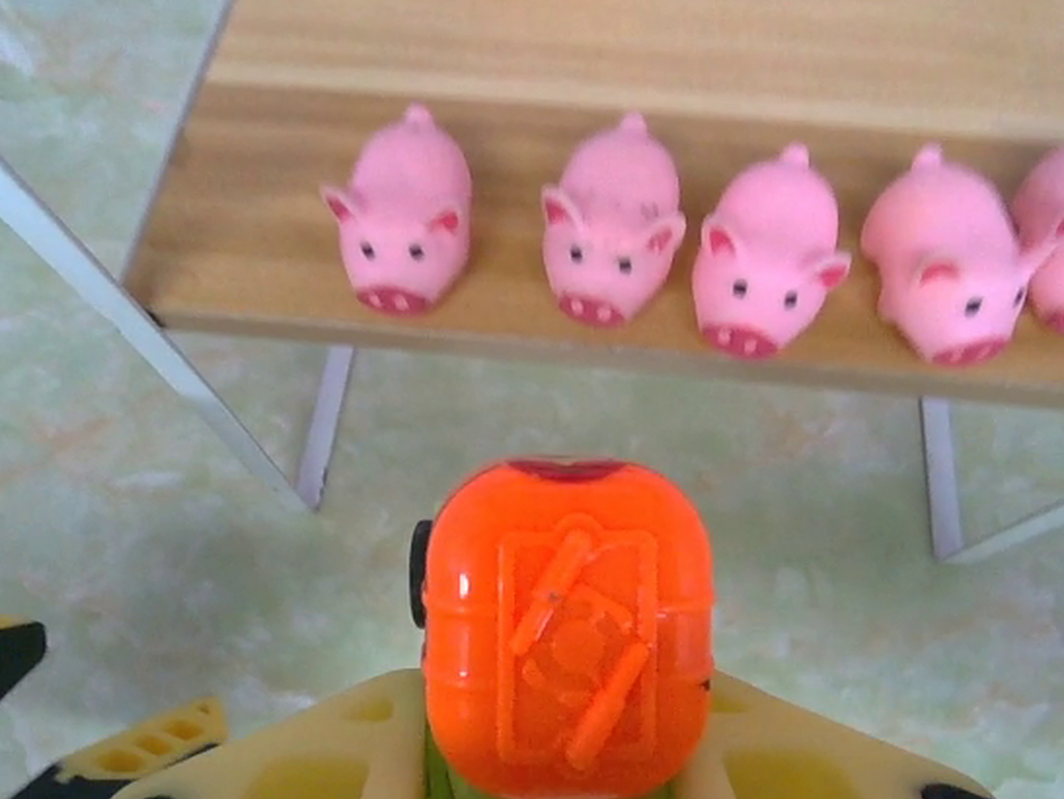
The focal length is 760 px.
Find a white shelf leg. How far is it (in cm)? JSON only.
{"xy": [320, 441], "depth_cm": 34.9}
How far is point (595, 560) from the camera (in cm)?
6.4
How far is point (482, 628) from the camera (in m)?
0.064
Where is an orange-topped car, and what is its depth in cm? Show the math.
Pixel: (568, 587)
Endpoints: (427, 631), (710, 631)
Size in the image = 710 - 427 = 283 px
True size ≈ 2.4 cm
Depth = focal length × true size / size in the image = 760 × 2.4 / 283 = 6.4 cm
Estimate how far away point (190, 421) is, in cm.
35.6
